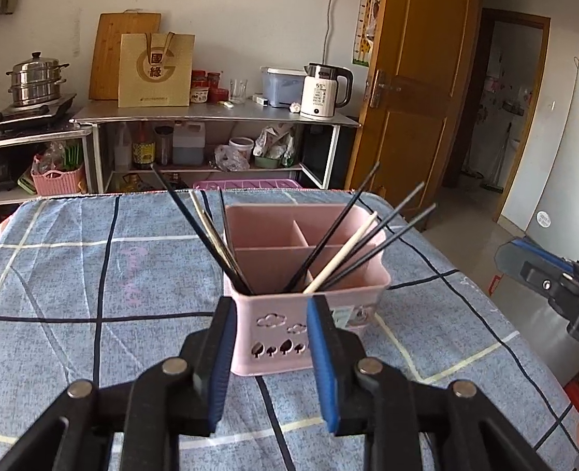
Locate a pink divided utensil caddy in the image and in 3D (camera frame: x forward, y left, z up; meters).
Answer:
(275, 352), at (0.295, 0.013, -0.113)

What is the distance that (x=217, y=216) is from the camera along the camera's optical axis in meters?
0.526

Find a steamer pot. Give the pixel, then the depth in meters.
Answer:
(34,79), 0.846 meters

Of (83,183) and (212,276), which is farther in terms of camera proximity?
(83,183)

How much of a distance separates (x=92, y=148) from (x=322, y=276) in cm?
113.6

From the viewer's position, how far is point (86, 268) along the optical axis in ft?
1.212

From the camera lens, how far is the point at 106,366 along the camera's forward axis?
10.33 inches

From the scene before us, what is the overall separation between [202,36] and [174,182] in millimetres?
767

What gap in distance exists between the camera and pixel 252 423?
0.251 metres

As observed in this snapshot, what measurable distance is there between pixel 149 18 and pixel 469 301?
1603 millimetres

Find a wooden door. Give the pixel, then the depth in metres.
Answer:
(420,64), 1.327 metres

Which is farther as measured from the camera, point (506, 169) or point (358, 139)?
point (506, 169)

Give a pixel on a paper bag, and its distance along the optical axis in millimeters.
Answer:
(156, 69), 1088 millimeters

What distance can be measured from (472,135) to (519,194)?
98.7 centimetres

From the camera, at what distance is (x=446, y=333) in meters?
0.378

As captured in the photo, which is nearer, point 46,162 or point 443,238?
point 46,162

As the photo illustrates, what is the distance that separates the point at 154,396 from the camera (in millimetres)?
65

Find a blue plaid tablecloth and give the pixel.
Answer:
(68, 334)

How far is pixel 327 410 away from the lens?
77mm

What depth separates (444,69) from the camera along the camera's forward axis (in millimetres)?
1416

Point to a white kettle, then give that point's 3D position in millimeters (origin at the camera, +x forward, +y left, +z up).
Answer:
[321, 92], at (1219, -140, 586)

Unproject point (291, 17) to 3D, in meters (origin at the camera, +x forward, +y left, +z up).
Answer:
(1.384, -0.029, 1.130)

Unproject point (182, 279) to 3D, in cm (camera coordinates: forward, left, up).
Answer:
(38.4, 13.5, -5.7)
